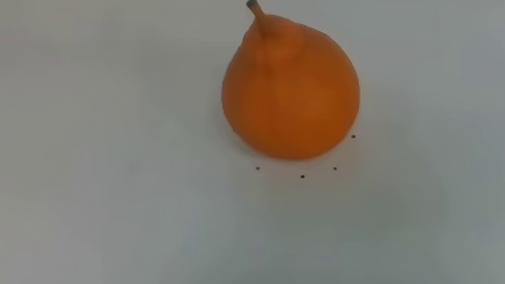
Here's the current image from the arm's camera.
The orange appears at a camera distance of 45.1 centimetres.
A grasp on the orange requires a jaw opening of about 8.0 centimetres.
